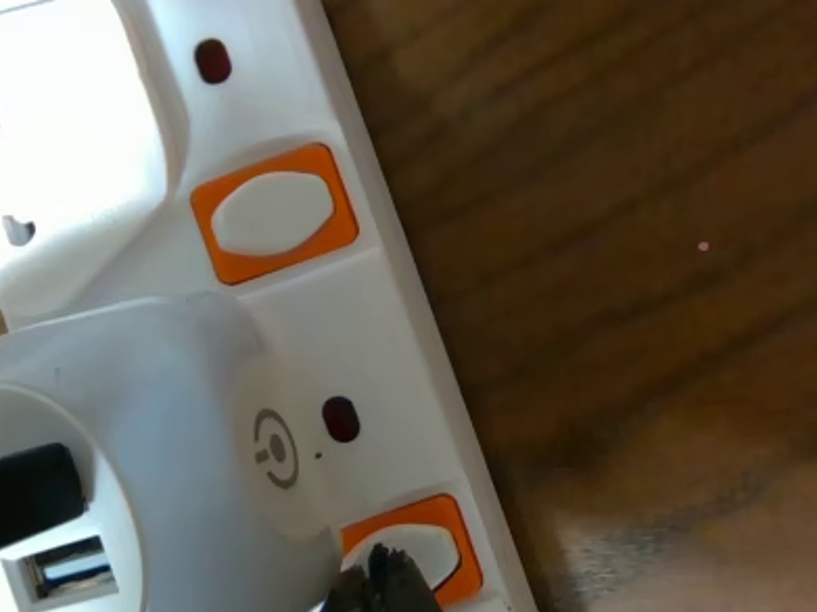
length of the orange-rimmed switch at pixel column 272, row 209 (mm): 22
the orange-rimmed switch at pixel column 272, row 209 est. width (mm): 15
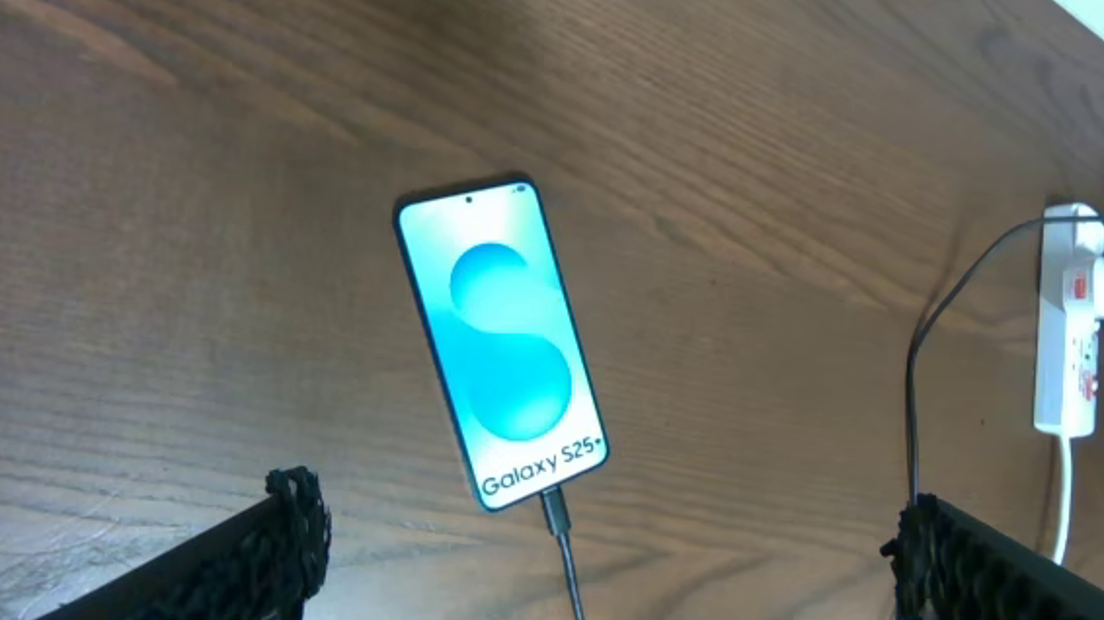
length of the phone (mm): 160
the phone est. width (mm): 73
